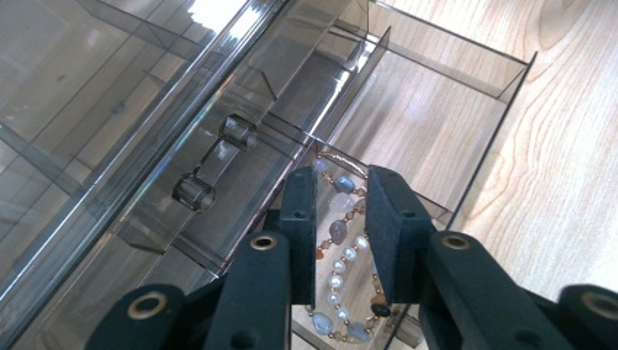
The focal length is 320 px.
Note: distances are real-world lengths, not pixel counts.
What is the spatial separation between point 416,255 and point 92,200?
86 mm

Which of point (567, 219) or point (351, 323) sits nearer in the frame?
point (351, 323)

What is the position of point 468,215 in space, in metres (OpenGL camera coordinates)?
(0.086, -0.022, -0.171)

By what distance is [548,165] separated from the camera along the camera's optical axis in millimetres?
173

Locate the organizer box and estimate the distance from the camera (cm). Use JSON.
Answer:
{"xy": [182, 110], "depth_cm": 9.4}

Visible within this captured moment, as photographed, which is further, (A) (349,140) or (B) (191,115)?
(A) (349,140)

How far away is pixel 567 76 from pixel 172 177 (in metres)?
0.228

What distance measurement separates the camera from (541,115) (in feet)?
0.604

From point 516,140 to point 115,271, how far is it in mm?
204

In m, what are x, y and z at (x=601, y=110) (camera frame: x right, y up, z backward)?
(0.167, 0.037, -0.180)

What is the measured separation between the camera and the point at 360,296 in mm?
131

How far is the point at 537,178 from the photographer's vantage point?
17.2 centimetres

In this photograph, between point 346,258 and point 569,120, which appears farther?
point 569,120

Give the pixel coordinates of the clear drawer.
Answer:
(437, 110)

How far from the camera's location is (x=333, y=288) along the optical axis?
0.133 metres

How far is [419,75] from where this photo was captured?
20.7 centimetres

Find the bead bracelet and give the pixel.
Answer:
[338,229]

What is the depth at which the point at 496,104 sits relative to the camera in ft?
0.627

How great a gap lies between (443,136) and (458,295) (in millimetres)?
150

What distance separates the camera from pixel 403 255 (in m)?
0.075
